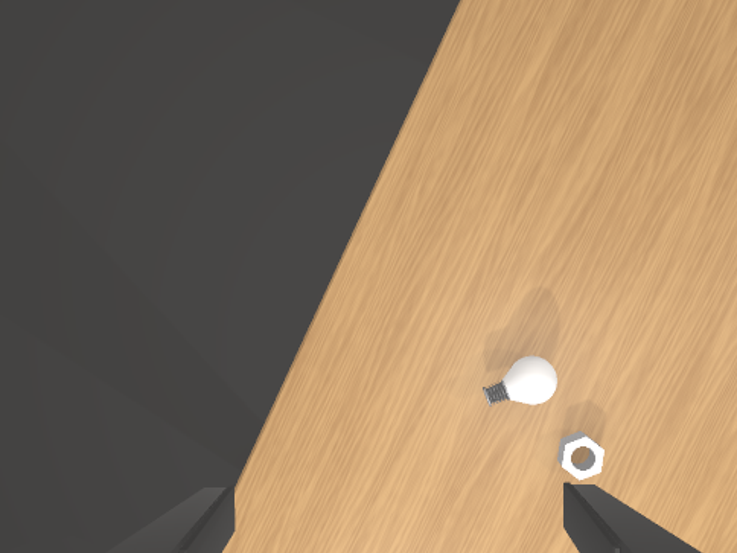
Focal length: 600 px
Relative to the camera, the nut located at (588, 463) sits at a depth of 39cm.
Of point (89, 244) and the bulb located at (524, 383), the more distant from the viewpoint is point (89, 244).
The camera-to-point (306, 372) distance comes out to 41cm.
